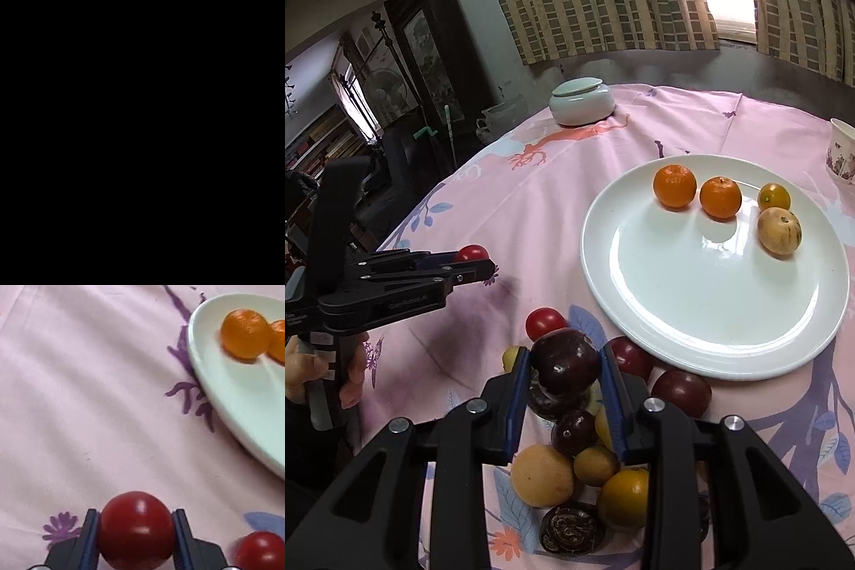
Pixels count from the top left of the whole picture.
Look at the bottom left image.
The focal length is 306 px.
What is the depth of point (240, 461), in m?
0.20
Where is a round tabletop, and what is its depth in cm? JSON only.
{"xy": [45, 383], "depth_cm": 22.3}
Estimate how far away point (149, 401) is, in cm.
22.6
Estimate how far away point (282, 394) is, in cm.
24.5
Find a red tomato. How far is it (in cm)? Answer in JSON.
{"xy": [136, 539], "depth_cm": 10.3}
